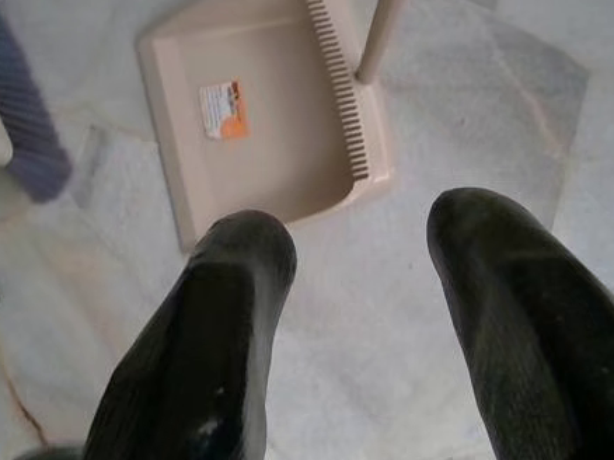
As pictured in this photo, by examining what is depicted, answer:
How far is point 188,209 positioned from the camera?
0.62 metres

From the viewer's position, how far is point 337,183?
61.1cm

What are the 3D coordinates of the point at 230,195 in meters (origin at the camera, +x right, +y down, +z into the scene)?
(-0.085, -0.038, 0.623)

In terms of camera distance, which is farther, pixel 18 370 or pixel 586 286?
pixel 18 370

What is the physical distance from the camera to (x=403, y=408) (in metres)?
0.63

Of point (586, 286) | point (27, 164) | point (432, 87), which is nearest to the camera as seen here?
point (586, 286)

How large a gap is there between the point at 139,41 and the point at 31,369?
390 mm

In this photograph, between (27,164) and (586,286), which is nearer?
(586,286)

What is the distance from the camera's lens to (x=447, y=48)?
0.67 metres

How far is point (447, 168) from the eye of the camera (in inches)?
25.89

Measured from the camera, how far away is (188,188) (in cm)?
62.2

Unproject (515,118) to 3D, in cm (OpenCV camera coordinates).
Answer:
(24.4, -13.1, 67.1)

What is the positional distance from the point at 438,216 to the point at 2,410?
645 millimetres

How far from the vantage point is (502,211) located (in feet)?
0.30

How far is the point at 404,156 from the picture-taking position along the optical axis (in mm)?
653

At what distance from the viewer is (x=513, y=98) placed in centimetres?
67.2

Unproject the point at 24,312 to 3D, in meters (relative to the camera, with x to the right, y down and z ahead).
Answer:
(-0.314, 0.092, 0.611)

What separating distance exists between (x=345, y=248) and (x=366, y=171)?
117 mm

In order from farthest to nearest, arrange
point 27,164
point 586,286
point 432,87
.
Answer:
point 432,87 > point 27,164 > point 586,286

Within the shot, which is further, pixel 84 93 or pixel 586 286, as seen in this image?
pixel 84 93

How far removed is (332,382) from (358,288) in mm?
106

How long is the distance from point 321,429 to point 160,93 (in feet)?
1.36

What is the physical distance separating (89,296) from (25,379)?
11.2cm
